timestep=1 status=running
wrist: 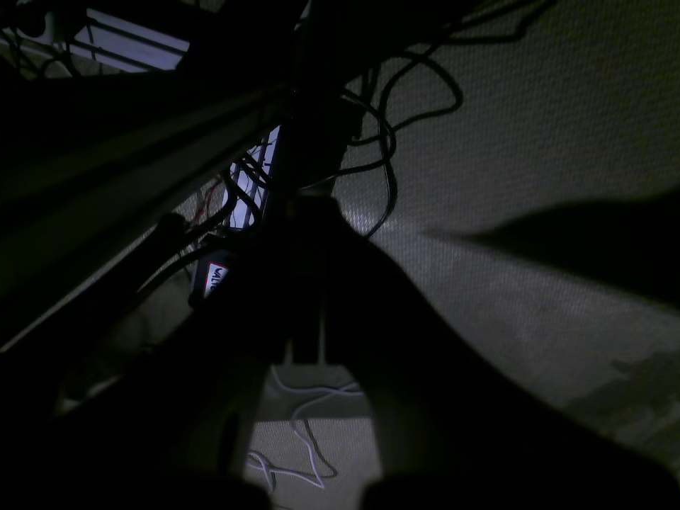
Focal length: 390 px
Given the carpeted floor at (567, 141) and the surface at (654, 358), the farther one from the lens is the surface at (654, 358).
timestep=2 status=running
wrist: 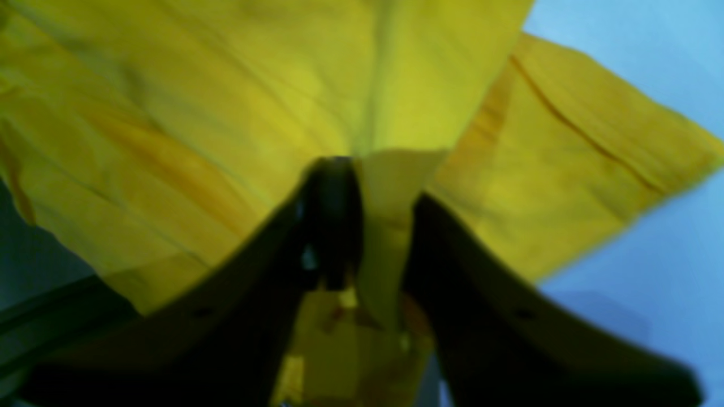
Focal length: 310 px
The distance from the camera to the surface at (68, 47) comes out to 15.5 centimeters.
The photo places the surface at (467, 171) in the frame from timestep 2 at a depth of 12.9 centimeters.
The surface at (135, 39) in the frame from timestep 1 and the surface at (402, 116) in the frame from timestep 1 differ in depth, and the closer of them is the surface at (135, 39) in the frame from timestep 1.
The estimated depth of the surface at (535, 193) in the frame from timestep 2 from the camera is 12.5 centimeters.
